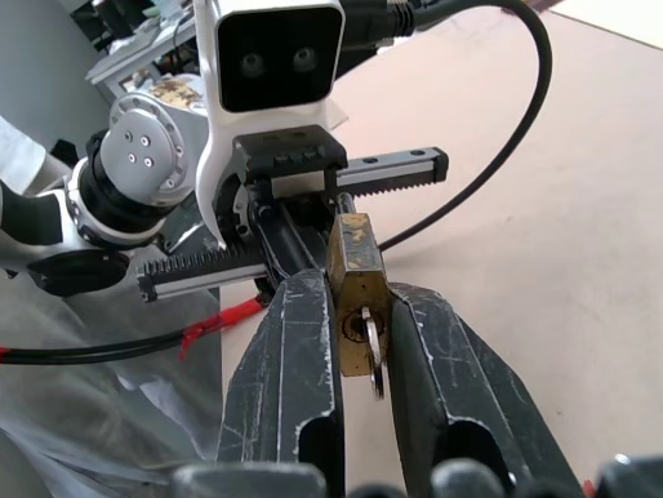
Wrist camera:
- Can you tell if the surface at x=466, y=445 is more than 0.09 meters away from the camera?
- No.
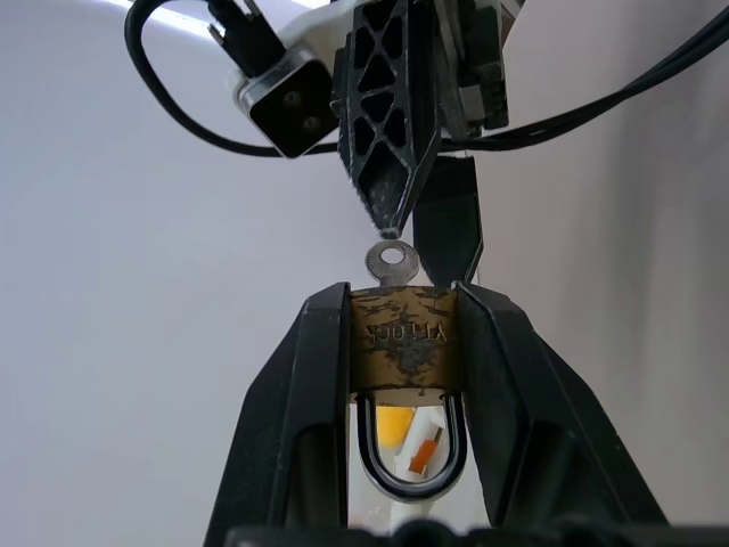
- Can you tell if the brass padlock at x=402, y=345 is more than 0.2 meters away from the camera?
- No.
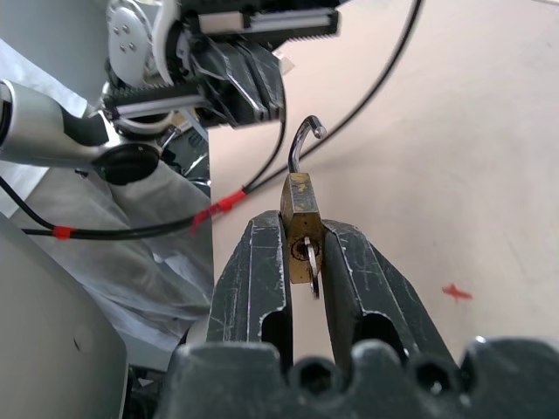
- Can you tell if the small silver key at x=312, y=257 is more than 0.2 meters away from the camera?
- No.
